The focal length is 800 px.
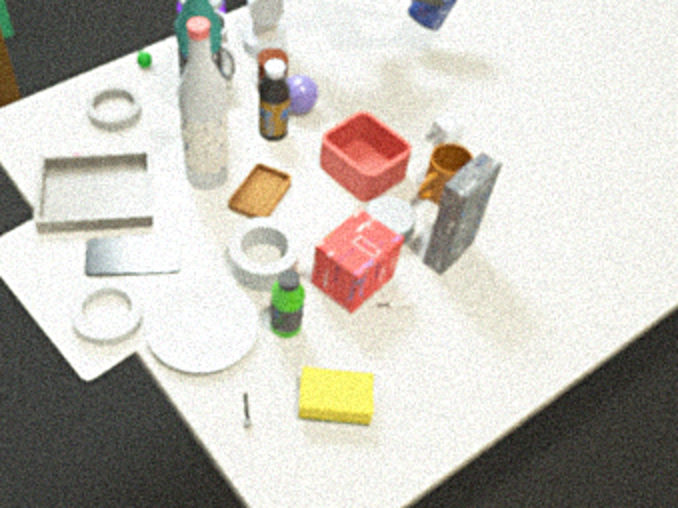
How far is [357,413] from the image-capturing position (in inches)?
42.18

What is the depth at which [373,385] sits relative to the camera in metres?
1.098

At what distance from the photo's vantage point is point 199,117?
3.979 ft

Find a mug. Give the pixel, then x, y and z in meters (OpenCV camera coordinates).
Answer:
(445, 161), at (0.173, -0.154, 1.379)

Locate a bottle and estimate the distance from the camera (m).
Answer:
(275, 103), 1.355 m

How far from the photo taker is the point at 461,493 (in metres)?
1.994

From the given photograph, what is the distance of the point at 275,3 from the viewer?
146.9cm

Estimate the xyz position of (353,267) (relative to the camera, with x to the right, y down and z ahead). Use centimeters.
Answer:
(1.7, 1.9, 114.8)

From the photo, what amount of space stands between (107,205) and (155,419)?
0.896 metres

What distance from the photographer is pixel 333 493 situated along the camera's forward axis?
40.79 inches

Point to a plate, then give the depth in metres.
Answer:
(201, 325), 1.170 metres

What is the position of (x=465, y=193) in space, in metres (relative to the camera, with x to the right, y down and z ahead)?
(0.170, -0.083, 1.138)

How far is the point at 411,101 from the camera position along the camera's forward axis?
1.523 metres

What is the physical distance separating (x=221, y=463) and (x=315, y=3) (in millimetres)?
1026

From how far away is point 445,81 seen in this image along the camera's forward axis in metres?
1.566

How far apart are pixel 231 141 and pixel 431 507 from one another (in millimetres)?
1065
